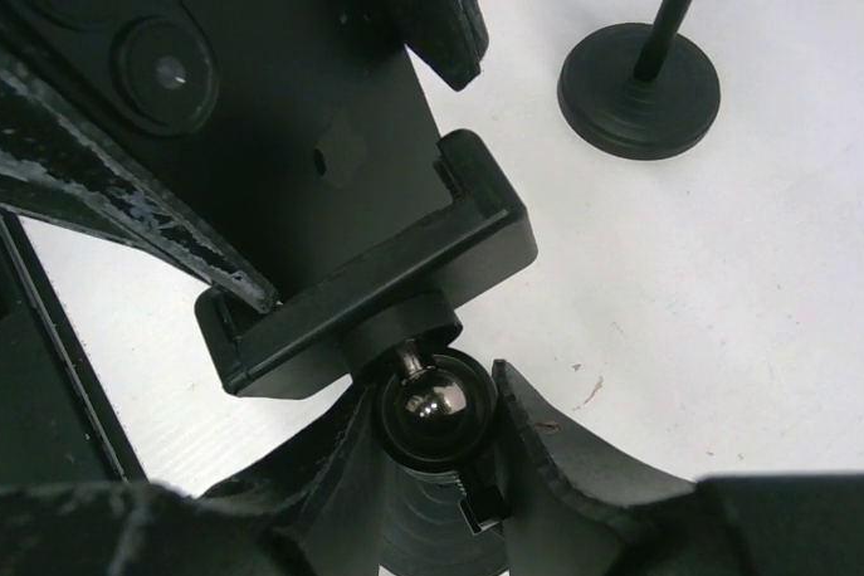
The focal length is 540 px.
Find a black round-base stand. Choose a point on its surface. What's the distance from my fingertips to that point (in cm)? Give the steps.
Where the fingertips would meet: at (439, 371), depth ≈ 14.9 cm
Black round-base stand: at (638, 81), depth ≈ 38.2 cm
Ahead = object depth - fingertip depth = 38.2 - 14.9 = 23.3 cm
Right of the fingertips ≈ 13.9 cm
Down from the fingertips ≈ -17.7 cm
Total distance = √(ahead² + right² + down²) = √(23.3² + 13.9² + (-17.7)²) = 32.4 cm
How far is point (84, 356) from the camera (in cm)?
32.6
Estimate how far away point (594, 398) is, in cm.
31.6
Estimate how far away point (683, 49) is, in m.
0.396
